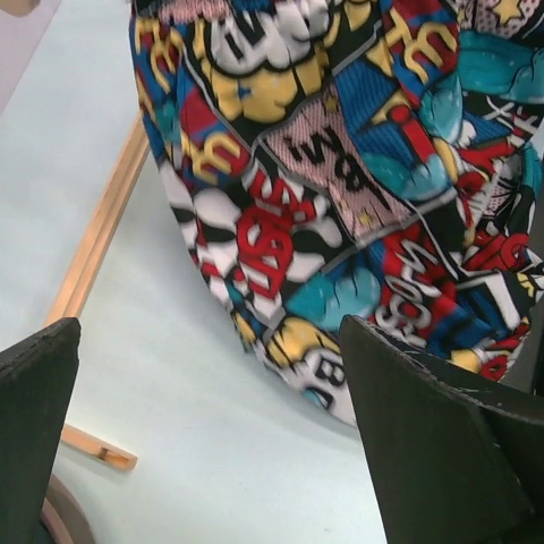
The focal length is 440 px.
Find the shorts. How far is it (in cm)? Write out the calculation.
Pixel: (348, 159)
Edge pixels: (173, 211), (533, 211)
Span in pixels = 533 - 173 = 360 px
Real span ≈ 31.7 cm
Distance = focal length * real span / span in pixels = 440 * 31.7 / 360 = 38.7 cm
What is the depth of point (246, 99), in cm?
33.5
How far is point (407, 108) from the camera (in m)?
0.332
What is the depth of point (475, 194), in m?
0.353
